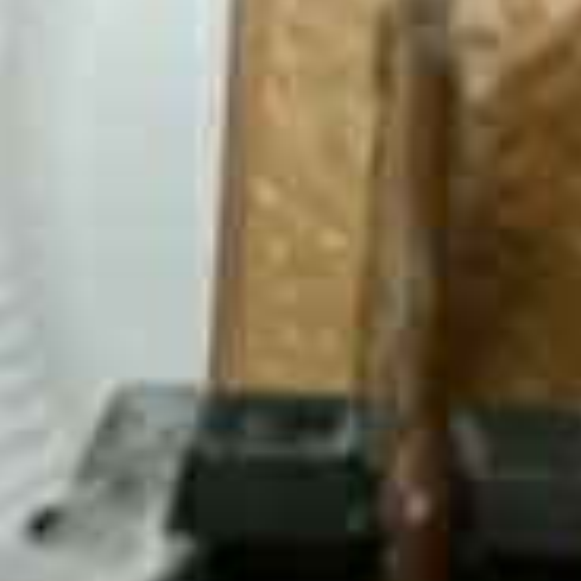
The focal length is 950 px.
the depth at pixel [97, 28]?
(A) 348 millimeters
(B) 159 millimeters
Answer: B
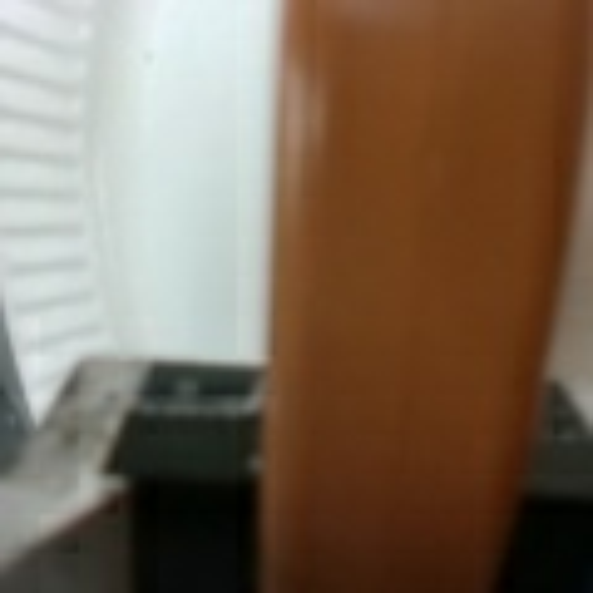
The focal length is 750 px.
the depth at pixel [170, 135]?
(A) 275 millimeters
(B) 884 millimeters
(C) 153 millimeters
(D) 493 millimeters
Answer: C
